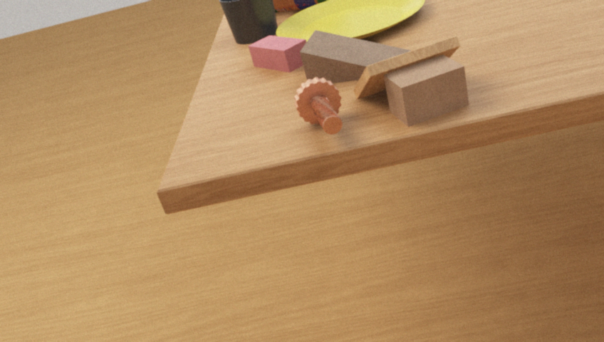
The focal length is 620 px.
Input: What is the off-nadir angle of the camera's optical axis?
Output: Roughly 62°.
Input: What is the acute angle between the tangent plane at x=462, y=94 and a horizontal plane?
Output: Roughly 90°.
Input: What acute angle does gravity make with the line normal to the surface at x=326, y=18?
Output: Roughly 2°.
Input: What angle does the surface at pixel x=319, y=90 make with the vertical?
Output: Roughly 1°.
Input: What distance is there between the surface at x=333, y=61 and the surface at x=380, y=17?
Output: Roughly 22.8cm.
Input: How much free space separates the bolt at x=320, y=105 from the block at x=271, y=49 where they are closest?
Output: Roughly 17.1cm.
